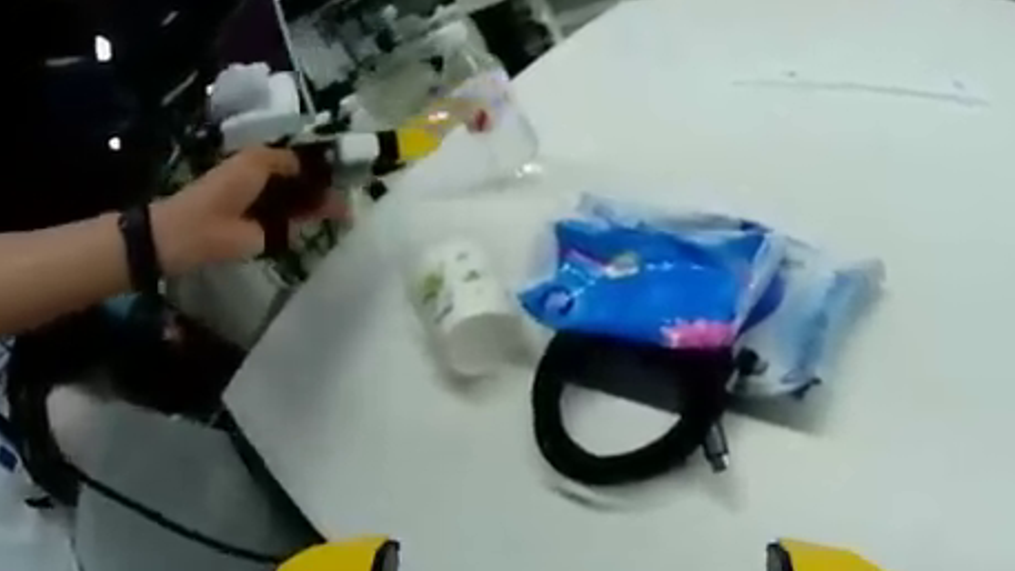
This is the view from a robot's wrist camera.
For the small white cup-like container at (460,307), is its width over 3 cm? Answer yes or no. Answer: Yes
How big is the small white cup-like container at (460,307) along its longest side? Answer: Approx. 9.9 cm
